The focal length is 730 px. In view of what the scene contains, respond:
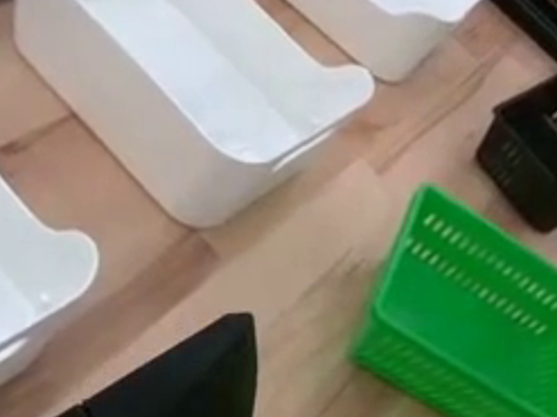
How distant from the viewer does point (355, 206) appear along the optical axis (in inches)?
19.85

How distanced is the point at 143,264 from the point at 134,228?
0.024 m

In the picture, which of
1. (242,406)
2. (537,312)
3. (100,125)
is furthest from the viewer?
(537,312)

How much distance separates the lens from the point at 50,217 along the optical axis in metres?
0.407

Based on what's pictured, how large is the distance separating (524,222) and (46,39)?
0.373 m

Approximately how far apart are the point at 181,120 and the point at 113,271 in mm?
90

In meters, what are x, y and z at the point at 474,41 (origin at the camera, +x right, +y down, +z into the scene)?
(0.191, -0.162, 0.694)

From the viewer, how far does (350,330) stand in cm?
44.5

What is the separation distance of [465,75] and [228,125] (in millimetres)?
269

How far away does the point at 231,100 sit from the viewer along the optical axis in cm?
50.2

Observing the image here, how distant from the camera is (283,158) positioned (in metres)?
0.410

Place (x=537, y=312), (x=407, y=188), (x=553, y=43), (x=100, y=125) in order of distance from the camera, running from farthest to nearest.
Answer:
(x=553, y=43) → (x=407, y=188) → (x=537, y=312) → (x=100, y=125)

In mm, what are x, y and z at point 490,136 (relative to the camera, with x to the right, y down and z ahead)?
(169, -57, 567)

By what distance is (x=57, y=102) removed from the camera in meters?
0.451

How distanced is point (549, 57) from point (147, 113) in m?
0.500

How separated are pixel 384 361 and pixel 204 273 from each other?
0.115 meters

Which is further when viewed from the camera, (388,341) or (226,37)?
(226,37)

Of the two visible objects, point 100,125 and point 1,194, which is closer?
point 1,194

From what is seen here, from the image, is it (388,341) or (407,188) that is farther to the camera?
(407,188)

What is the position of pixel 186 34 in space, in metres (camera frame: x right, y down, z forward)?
(-0.062, -0.120, 0.519)

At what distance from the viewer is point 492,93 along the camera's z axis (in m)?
0.657

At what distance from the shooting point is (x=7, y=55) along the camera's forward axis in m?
0.455

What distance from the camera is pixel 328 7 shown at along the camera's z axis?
57.5 cm
